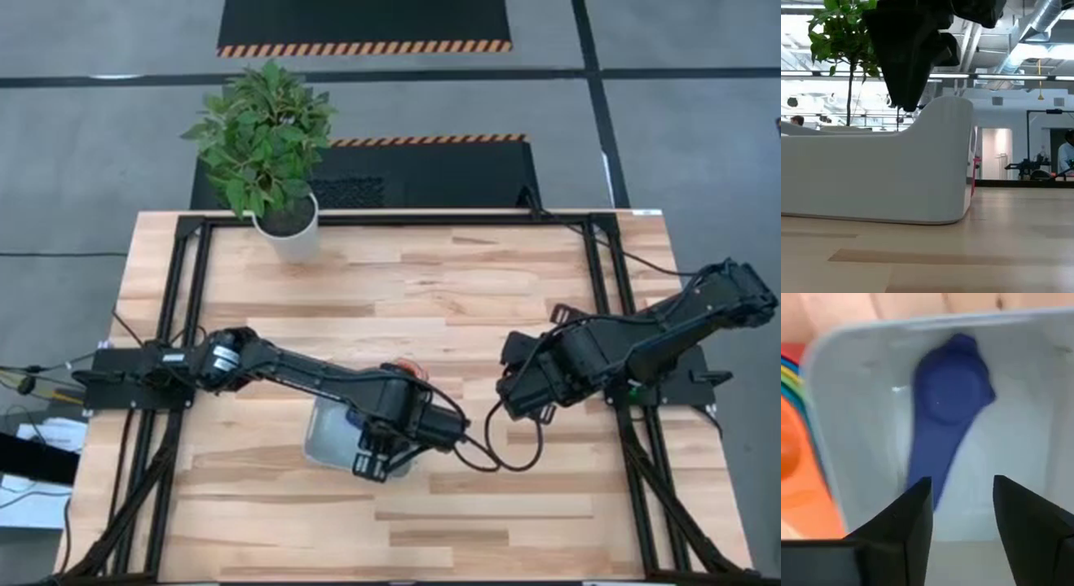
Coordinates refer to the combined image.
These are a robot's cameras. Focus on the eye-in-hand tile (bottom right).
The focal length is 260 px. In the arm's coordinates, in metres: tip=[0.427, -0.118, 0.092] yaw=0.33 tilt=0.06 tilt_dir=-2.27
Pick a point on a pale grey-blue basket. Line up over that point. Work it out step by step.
Pale grey-blue basket: pixel (1066, 390)
Going straight down, the gripper lands at: (958, 426)
Gap right in the image ≈ 0.075 m
Gap up in the image ≈ 0.023 m
Image right, in the arm's axes = (cos(yaw), sin(yaw)) = (cos(0.33), sin(0.33)) = (0.946, 0.324)
Image up, in the arm's axes = (-sin(yaw), cos(yaw)) = (-0.324, 0.946)
Move = gap right · image right + gap up · image up = 0.075 · (0.946, 0.324) + 0.023 · (-0.324, 0.946) = (0.063, 0.046) m
Goal = tip + move = (0.427, -0.118) + (0.063, 0.046) = (0.490, -0.072) m
Distance to move = √(0.063² + 0.046²) = 0.078 m
Lined up already (within 0.02 m)? 0.078 ≥ 0.02, so no
